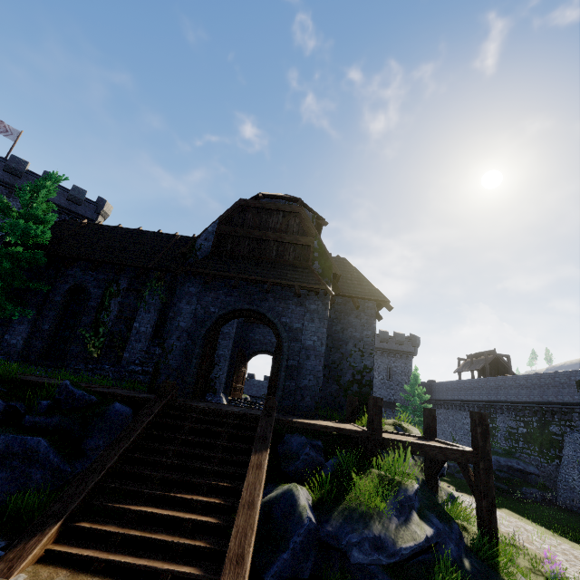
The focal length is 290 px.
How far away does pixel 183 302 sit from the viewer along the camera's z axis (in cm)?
1192

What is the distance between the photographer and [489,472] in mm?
7754

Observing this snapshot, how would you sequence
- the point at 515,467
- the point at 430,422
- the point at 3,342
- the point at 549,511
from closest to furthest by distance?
1. the point at 430,422
2. the point at 3,342
3. the point at 549,511
4. the point at 515,467

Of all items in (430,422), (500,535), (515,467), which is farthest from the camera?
(515,467)

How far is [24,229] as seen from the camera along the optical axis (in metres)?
12.9

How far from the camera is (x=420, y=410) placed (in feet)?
115

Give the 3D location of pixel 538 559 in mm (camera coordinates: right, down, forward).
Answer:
(10046, 10888, 11711)

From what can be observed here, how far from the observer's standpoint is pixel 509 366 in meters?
35.7

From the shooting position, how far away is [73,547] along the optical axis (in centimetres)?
438

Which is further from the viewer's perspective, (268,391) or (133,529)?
(268,391)

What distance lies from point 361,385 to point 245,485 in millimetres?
9327

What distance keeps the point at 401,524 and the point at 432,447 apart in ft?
9.51

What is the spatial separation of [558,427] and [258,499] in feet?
105

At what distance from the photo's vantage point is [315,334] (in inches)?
456

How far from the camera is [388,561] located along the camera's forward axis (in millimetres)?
5008

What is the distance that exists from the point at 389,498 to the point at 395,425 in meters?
6.85

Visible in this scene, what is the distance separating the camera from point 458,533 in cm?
691

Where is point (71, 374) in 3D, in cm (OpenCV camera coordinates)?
(-1011, 391, 1339)

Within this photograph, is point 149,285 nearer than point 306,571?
No

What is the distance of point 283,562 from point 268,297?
847cm

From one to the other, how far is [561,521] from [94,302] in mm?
30753

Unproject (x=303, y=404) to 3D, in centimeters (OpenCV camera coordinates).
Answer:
(48, 422, 1068)

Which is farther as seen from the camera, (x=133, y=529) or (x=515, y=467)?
(x=515, y=467)
